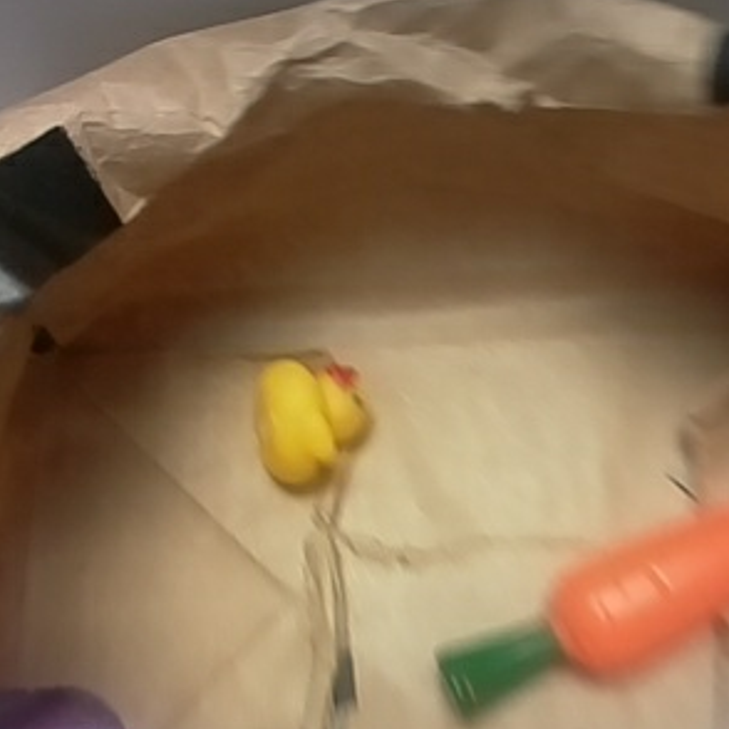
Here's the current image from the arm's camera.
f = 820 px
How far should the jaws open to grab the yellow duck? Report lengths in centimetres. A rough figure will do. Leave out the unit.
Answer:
3
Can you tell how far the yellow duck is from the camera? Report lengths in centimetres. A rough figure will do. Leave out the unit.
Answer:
21
